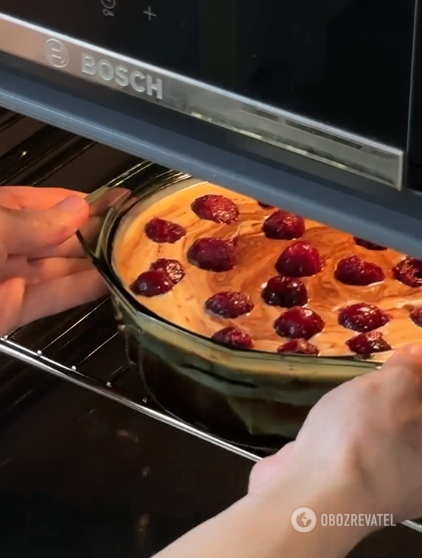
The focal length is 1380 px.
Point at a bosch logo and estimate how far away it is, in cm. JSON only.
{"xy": [121, 76], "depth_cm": 70.7}
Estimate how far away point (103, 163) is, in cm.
99.0
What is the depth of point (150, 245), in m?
0.898
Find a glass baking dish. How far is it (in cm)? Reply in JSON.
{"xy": [196, 358], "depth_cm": 82.8}
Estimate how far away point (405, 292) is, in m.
0.847
